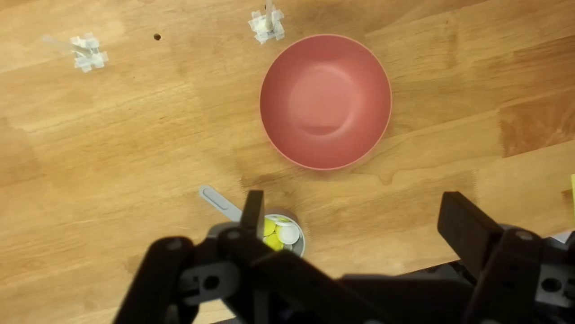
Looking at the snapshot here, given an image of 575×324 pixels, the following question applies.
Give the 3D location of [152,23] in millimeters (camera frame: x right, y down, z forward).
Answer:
(-186, -192, 451)

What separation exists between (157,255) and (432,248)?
20.35 inches

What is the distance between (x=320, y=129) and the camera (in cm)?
48.2

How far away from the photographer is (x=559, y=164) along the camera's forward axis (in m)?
0.512

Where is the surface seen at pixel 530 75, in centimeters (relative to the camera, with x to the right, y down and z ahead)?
(35.4, -13.0, 48.4)

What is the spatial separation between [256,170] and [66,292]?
14.11 inches

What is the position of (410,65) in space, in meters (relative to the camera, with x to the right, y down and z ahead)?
(0.175, -0.142, 0.475)

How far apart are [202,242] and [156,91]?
40.5 cm

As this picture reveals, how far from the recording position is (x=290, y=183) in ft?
1.636

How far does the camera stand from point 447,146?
498mm

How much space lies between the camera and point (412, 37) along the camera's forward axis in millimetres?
468

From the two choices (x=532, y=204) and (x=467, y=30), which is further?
(x=532, y=204)

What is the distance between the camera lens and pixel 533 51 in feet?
1.568

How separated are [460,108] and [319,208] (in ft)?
0.843

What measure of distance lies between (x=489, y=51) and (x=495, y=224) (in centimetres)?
44.6

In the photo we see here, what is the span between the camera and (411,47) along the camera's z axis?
1.543 feet

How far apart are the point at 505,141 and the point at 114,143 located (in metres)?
0.582

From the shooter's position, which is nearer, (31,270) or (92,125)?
(92,125)

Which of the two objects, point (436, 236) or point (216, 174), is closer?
point (216, 174)

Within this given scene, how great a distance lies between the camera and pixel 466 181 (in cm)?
51.0

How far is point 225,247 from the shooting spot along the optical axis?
11.0cm
